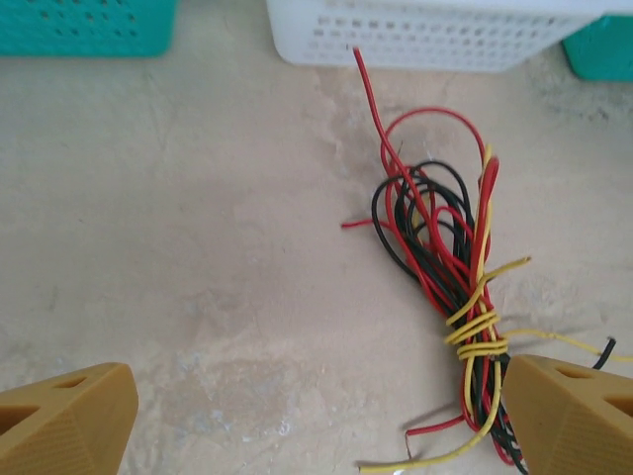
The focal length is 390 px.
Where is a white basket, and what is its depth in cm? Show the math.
Location: (451, 35)
Edges: (273, 36), (566, 36)
Apparent span = 566 - 273 = 293 px
Actual span: about 20.0 cm
Depth = focal length * actual span / apparent span = 390 * 20.0 / 293 = 26.6 cm
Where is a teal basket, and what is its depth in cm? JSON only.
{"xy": [36, 27], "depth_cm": 21.4}
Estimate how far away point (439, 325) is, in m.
0.248
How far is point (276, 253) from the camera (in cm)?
24.1
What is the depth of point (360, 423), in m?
0.221
